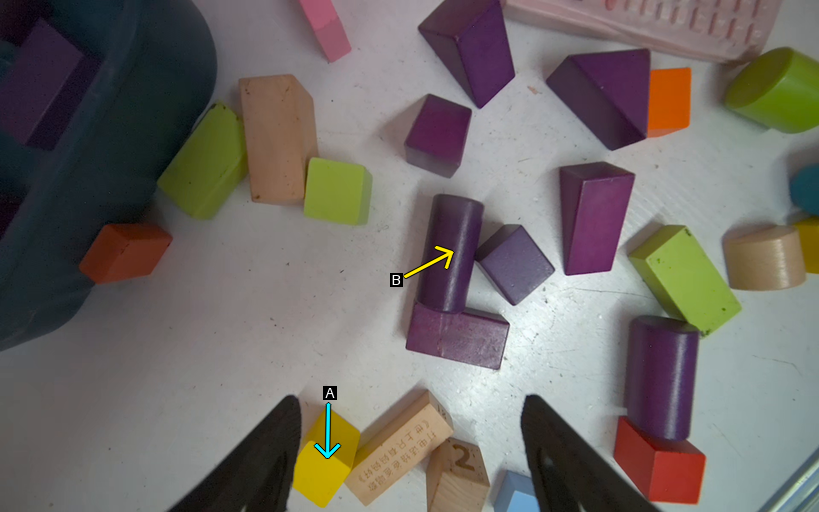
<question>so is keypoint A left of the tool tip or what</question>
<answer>Yes</answer>
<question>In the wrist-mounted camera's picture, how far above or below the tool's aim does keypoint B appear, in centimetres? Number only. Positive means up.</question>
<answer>1.9</answer>
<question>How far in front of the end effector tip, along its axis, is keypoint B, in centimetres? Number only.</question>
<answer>7.4</answer>
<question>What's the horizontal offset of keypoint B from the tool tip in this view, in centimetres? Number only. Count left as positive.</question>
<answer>-2.2</answer>
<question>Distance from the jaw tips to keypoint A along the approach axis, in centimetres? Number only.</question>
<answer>3.3</answer>
